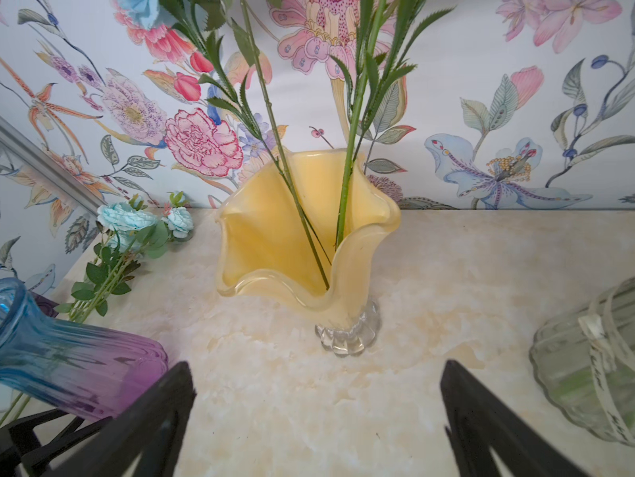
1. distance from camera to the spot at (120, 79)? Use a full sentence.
From the lens, the spot at (120, 79) is about 0.393 m away.
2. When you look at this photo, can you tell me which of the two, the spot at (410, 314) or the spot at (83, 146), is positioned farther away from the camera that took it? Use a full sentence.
Given the spot at (410, 314) and the spot at (83, 146), the farther one from the lens is the spot at (83, 146).
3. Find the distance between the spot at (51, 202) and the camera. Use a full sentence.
The picture puts the spot at (51, 202) at a depth of 0.643 m.
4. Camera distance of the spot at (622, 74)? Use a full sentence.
The distance from the camera to the spot at (622, 74) is 0.262 m.
